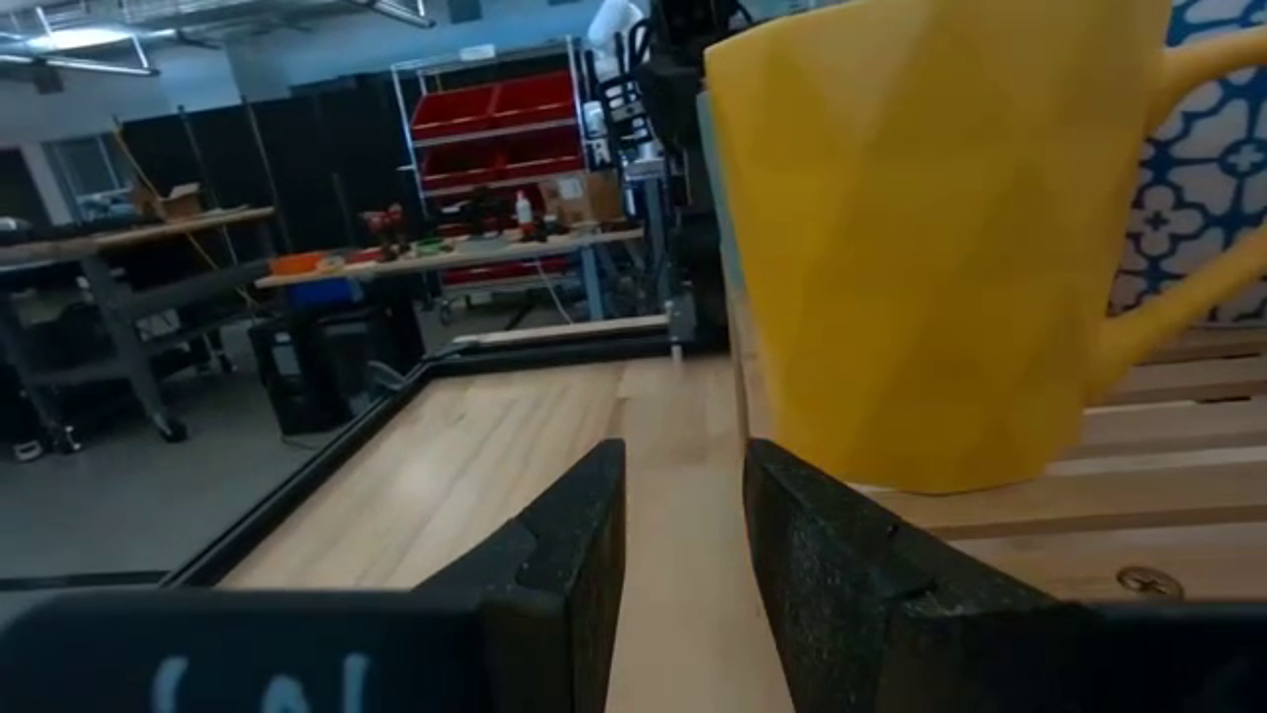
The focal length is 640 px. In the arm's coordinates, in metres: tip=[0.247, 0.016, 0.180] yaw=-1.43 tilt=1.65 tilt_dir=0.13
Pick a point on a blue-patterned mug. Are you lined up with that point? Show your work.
Blue-patterned mug: pixel (1198, 206)
Spot straight below the gripper: below the image
Offset right in the image ~ 0.162 m
Offset up in the image ~ 0.097 m
Image right, in the arm's axes = (cos(yaw), sin(yaw)) = (cos(-1.43), sin(-1.43)) = (0.140, -0.990)
Image up, in the arm's axes = (-sin(yaw), cos(yaw)) = (0.990, 0.140)
Move = offset right * image right + offset up * image up = 0.162 * (0.140, -0.990) + 0.097 * (0.990, 0.140) = (0.119, -0.147) m
Goal = tip + move = (0.247, 0.016) + (0.119, -0.147) = (0.366, -0.131) m
Distance to move = sqrt(0.119**2 + (-0.147)**2) = 0.189 m
Lined up (within 0.02 m)? 0.189 >= 0.02, so no
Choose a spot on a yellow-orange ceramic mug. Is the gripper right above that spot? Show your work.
Yellow-orange ceramic mug: pixel (935, 121)
Spot straight below the gripper: below the image
Offset right in the image ~ 0.048 m
Offset up in the image ~ 0.017 m
Image right, in the arm's axes = (cos(yaw), sin(yaw)) = (cos(-1.43), sin(-1.43)) = (0.140, -0.990)
Image up, in the arm's axes = (-sin(yaw), cos(yaw)) = (0.990, 0.140)
Move = offset right * image right + offset up * image up = 0.048 * (0.140, -0.990) + 0.017 * (0.990, 0.140) = (0.024, -0.045) m
Goal = tip + move = (0.247, 0.016) + (0.024, -0.045) = (0.271, -0.029) m
Distance to move = sqrt(0.024**2 + (-0.045)**2) = 0.051 m
Lined up (within 0.02 m)? 0.051 >= 0.02, so no
